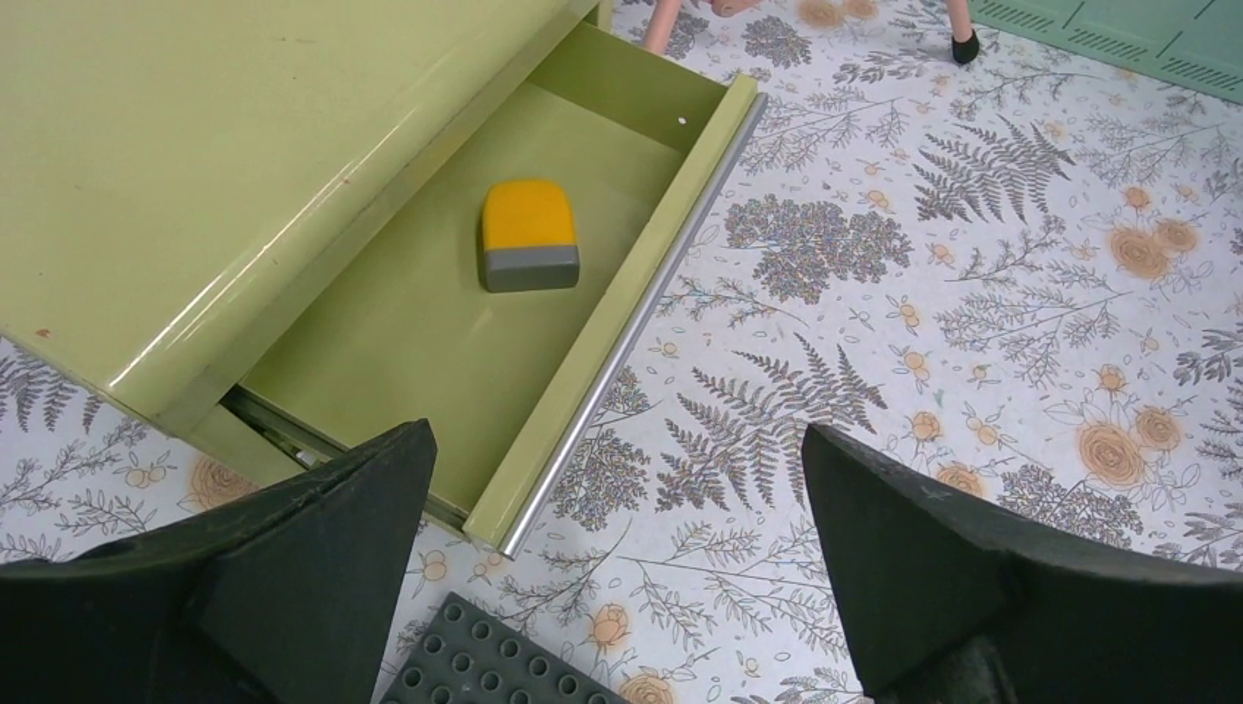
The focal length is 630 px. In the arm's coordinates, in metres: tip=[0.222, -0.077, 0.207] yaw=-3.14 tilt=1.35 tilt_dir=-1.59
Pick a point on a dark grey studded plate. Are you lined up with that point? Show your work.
Dark grey studded plate: at (477, 663)
Spot straight below the gripper: (587, 569)
Offset right in the picture ≈ -0.050 m
Offset up in the picture ≈ -0.045 m
Picture right, in the arm's axes = (cos(yaw), sin(yaw)) = (cos(-3.14), sin(-3.14)) = (-1.000, -0.002)
Picture up, in the arm's axes = (-sin(yaw), cos(yaw)) = (0.002, -1.000)
Move = offset right × picture right + offset up × picture up = -0.050 × (-1.000, -0.002) + (-0.045) × (0.002, -1.000) = (0.050, 0.045) m
Target = tip + move = (0.222, -0.077) + (0.050, 0.045) = (0.272, -0.032) m
Distance to move = √(0.050² + 0.045²) = 0.067 m
Lined up (within 0.02 m)? 0.067 ≥ 0.02, so no
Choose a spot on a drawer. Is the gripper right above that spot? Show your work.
Drawer: at (412, 345)
Spot straight below the gripper: (587, 569)
Offset right in the picture ≈ -0.083 m
Offset up in the picture ≈ 0.082 m
Picture right, in the arm's axes = (cos(yaw), sin(yaw)) = (cos(-3.14), sin(-3.14)) = (-1.000, -0.002)
Picture up, in the arm's axes = (-sin(yaw), cos(yaw)) = (0.002, -1.000)
Move = offset right × picture right + offset up × picture up = -0.083 × (-1.000, -0.002) + 0.082 × (0.002, -1.000) = (0.083, -0.082) m
Target = tip + move = (0.222, -0.077) + (0.083, -0.082) = (0.305, -0.159) m
Distance to move = √(0.083² + (-0.082)²) = 0.117 m
Lined up (within 0.02 m)? 0.117 ≥ 0.02, so no
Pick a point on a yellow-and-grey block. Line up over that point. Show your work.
Yellow-and-grey block: at (528, 216)
Spot straight below the gripper: (587, 569)
Offset right in the picture ≈ -0.036 m
Offset up in the picture ≈ 0.143 m
Picture right, in the arm's axes = (cos(yaw), sin(yaw)) = (cos(-3.14), sin(-3.14)) = (-1.000, -0.002)
Picture up, in the arm's axes = (-sin(yaw), cos(yaw)) = (0.002, -1.000)
Move = offset right × picture right + offset up × picture up = -0.036 × (-1.000, -0.002) + 0.143 × (0.002, -1.000) = (0.036, -0.143) m
Target = tip + move = (0.222, -0.077) + (0.036, -0.143) = (0.258, -0.220) m
Distance to move = √(0.036² + (-0.143)²) = 0.147 m
Already lined up (within 0.02 m)? 0.147 ≥ 0.02, so no
